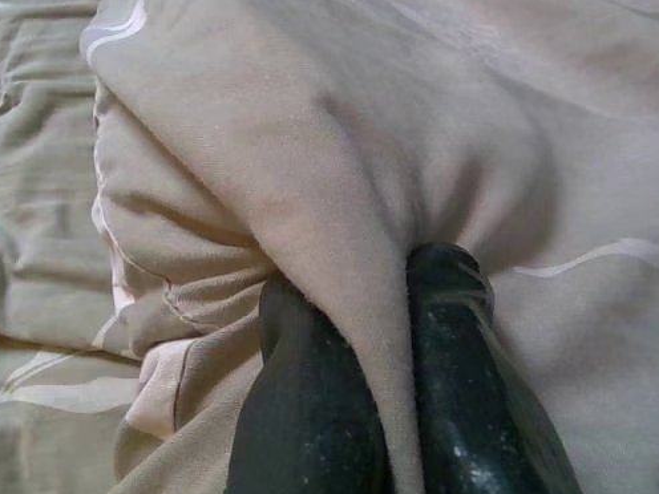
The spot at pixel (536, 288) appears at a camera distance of 0.105 metres.
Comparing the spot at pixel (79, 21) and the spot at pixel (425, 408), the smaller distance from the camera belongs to the spot at pixel (425, 408).
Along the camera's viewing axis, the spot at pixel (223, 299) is 0.108 metres out.
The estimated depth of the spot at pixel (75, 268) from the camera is 0.316 metres.
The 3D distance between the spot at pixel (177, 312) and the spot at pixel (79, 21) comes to 0.369 metres.
